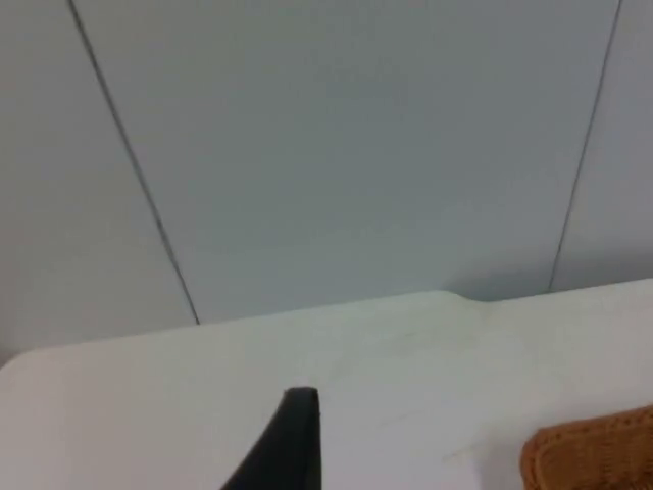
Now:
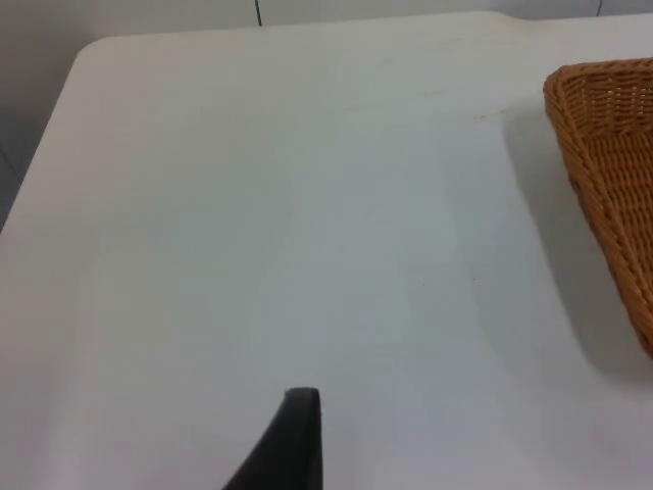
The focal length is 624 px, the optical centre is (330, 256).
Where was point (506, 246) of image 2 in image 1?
out of view
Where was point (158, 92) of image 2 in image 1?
[83, 444]
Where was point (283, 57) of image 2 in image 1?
[224, 373]
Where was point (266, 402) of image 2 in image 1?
out of view
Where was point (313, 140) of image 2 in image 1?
out of view
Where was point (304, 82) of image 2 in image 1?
[250, 413]
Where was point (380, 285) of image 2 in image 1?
out of view
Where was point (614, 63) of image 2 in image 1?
[592, 425]
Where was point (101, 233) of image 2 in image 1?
out of view
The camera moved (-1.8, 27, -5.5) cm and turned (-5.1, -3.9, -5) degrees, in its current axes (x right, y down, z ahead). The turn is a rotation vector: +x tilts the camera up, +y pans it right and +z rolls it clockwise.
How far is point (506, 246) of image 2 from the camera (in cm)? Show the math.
Match in image 1: out of view, so can't triangulate
Estimated depth ≈ 49.7 cm
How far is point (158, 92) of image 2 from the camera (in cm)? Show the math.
Match in image 1: (83, 444)
Lens distortion: small
With the camera's turn undone = (83, 444) rotated by (5.1, 3.9, 5) degrees = (123, 362)
Disparity in y = 362 - 92 = 270 px
Pixels from centre = 362 - 256 = 106 px
Depth = (focal length * move down - pixels from centre * move ahead) / disparity = (624 * 27 - 106 * (-5.5)) / 270 = (16848 - (-583)) / 270 = 17431 / 270 = 64.6 cm
